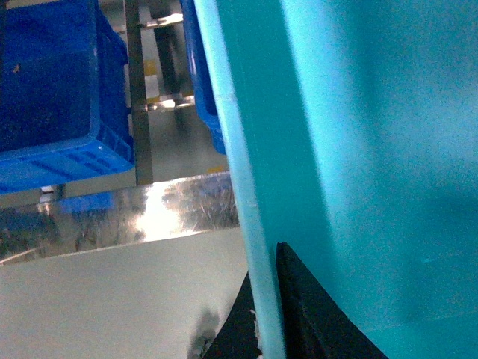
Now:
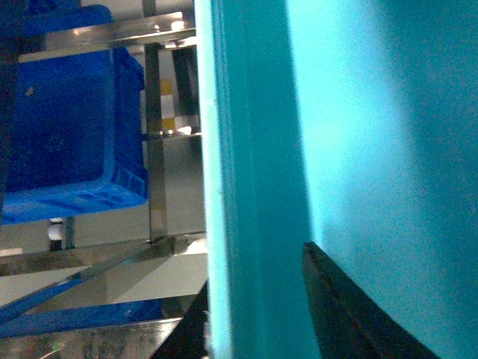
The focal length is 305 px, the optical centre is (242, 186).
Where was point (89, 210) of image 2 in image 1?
[79, 176]
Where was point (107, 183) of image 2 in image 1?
[93, 139]
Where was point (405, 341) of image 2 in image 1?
on the gripper
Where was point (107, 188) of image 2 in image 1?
[94, 147]
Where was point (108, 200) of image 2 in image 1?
[96, 163]
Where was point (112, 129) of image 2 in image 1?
[97, 93]
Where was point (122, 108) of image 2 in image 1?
[106, 76]
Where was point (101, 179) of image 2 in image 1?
[88, 135]
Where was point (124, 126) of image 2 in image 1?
[108, 93]
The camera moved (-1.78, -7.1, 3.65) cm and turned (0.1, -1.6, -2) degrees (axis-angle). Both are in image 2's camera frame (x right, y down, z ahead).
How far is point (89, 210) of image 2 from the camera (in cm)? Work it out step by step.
Same point in image 1: (79, 176)
Lens distortion: small
Without the rotation = (79, 176) rotated by (-0.1, 1.6, 2) degrees = (90, 171)
Shift in y = 171 - 210 = -39 px
Pixels from centre = 171 - 186 = -15 px
Depth = (focal length * move down - pixels from centre * move ahead) / shift = (305 * (-7.1) - (-15) * 3.65) / (-39) = (-2165.5 - (-54.75)) / (-39) = -2110.75 / (-39) = 54.1 cm
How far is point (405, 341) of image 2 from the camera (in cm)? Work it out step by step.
Same point in image 1: it moves with the camera, so can't triangulate
Depth by eye ≈ 6.6 cm
